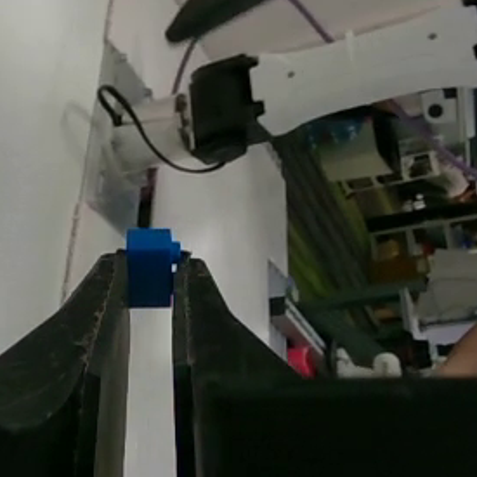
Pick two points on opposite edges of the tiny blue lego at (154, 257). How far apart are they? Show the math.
Actual span ~ 1.7 cm
Edge pixels: (154, 229), (154, 307)
Apparent span = 307 - 229 = 78 px
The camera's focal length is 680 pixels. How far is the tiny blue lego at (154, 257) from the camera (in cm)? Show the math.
Depth = focal length * actual span / apparent span = 680 * 1.7 / 78 = 14.8 cm
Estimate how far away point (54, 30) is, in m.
0.638
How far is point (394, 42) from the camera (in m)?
0.555
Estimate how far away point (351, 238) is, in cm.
494.9
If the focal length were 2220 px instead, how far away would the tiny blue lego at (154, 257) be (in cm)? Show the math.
Depth = focal length * actual span / apparent span = 2220 * 1.7 / 78 = 48.4 cm
